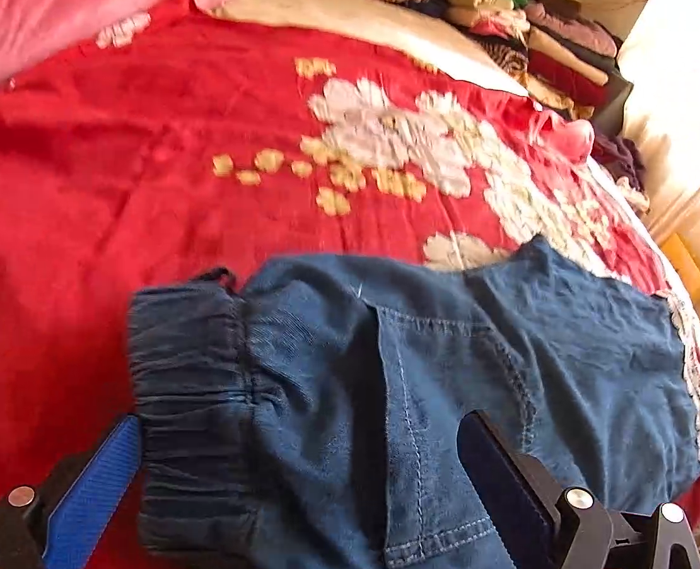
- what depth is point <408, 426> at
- 5.0 in.
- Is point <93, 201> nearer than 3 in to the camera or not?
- No.
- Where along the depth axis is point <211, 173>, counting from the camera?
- 9.0 in.
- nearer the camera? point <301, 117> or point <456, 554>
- Point <456, 554>.
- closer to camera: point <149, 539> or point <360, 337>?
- Point <149, 539>.
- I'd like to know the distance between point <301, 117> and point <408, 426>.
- 10.1 in.
